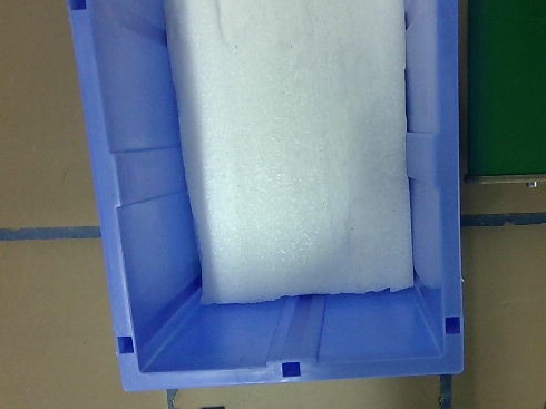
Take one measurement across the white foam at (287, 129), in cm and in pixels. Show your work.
Real span ≈ 16.6 cm
Endpoints: (182, 133), (405, 126)
Span in pixels = sqrt((405 - 182)^2 + (133 - 126)^2) = 223 px
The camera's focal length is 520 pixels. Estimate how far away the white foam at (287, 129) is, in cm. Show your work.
Depth = focal length * real span / span in pixels = 520 * 16.6 / 223 = 38.7 cm
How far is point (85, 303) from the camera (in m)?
0.446
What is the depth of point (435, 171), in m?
0.299
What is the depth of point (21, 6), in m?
0.392
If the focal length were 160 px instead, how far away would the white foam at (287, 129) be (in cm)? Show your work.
Depth = focal length * real span / span in pixels = 160 * 16.6 / 223 = 11.9 cm
